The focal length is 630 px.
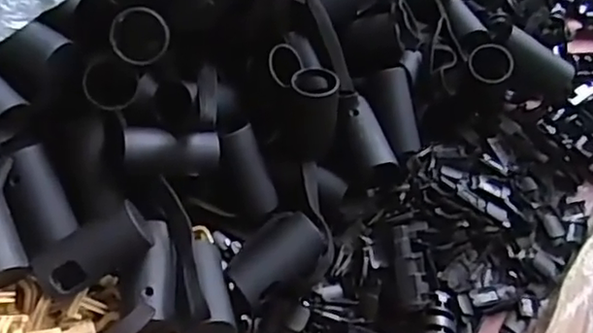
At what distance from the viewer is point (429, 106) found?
468 millimetres

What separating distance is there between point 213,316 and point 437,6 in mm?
284

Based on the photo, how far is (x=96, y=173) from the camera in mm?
391

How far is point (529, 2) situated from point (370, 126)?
216mm

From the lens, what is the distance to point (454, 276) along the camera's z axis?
429 mm

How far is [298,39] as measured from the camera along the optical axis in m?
0.439

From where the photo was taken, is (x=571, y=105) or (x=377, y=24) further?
(x=571, y=105)

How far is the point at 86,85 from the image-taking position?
354 mm

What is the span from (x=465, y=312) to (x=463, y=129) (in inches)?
5.50

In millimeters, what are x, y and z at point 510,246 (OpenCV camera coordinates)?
(152, 56, 452)

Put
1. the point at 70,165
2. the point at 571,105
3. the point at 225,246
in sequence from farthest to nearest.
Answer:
the point at 571,105
the point at 225,246
the point at 70,165

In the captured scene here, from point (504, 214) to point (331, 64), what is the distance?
6.30 inches

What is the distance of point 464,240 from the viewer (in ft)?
1.445

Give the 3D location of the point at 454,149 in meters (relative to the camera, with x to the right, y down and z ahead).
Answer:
(0.119, -0.013, 0.477)

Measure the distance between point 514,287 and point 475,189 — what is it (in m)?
0.072

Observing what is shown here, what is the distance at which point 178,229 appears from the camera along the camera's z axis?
1.234 feet

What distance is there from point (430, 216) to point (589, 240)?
0.121 meters

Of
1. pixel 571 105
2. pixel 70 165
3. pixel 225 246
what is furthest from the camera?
pixel 571 105

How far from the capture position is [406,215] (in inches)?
16.89

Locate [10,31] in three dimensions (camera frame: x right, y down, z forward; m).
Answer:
(-0.156, -0.073, 0.340)

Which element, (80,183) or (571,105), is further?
(571,105)

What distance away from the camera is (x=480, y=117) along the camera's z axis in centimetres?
50.2
